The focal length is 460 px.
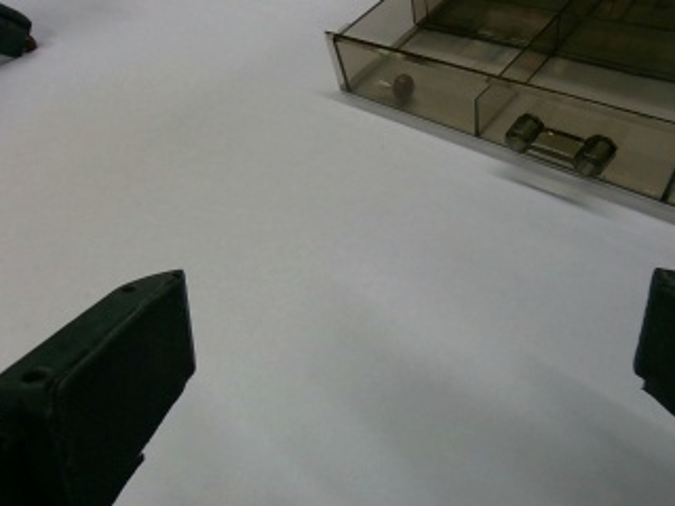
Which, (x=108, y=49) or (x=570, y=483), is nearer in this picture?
(x=570, y=483)

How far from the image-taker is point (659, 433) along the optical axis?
0.339 ft

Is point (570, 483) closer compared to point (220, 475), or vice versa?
point (570, 483)

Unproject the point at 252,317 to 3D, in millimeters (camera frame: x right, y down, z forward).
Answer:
(-28, 21, 153)

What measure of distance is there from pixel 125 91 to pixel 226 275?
0.171 meters

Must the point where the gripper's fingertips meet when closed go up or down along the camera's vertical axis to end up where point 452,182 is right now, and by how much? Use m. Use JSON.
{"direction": "up", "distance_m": 0.033}

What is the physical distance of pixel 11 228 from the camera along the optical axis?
21.4 centimetres

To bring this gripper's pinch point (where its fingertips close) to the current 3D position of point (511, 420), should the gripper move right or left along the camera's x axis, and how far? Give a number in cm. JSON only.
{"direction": "right", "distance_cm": 2.7}

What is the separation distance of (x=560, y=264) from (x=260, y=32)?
9.31 inches

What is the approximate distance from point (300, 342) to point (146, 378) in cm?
7.3

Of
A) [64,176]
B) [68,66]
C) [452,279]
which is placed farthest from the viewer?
[68,66]

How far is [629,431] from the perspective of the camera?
10.5 centimetres

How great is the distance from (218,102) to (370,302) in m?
0.156

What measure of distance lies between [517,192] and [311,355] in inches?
3.62

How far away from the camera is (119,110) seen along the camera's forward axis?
26.4 cm

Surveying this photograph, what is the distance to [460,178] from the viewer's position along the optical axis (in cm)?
17.1

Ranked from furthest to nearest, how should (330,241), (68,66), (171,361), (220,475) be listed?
(68,66) > (330,241) > (220,475) > (171,361)

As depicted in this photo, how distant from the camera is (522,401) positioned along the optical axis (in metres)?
0.116

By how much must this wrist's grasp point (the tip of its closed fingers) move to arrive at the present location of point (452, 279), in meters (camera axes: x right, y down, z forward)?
(0.020, 0.002, 0.033)

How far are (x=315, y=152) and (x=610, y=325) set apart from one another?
0.434 feet

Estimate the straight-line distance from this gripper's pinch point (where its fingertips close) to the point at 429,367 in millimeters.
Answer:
32

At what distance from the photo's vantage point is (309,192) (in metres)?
0.185

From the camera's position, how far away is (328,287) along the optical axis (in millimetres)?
153

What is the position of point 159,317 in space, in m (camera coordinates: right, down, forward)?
(-0.028, 0.010, 0.076)

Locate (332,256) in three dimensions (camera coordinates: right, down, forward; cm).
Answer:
(-0.2, 0.1, 16.1)

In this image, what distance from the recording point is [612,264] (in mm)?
133

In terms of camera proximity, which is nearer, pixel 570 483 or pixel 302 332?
pixel 570 483
